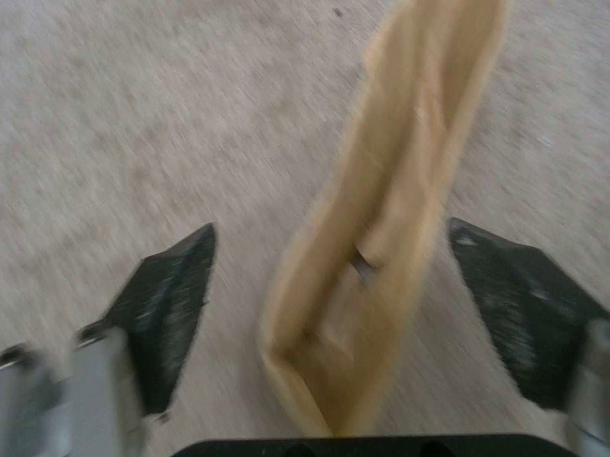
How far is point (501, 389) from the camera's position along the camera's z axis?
159 mm

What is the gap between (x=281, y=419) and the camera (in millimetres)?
162

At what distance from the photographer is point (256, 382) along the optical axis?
0.557 ft

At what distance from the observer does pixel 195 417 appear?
0.550 feet

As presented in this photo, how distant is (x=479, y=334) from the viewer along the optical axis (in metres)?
0.160

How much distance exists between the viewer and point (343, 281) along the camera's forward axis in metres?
0.154

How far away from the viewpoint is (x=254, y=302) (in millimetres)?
177

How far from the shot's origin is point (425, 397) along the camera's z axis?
15.8cm

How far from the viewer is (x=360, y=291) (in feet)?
0.502
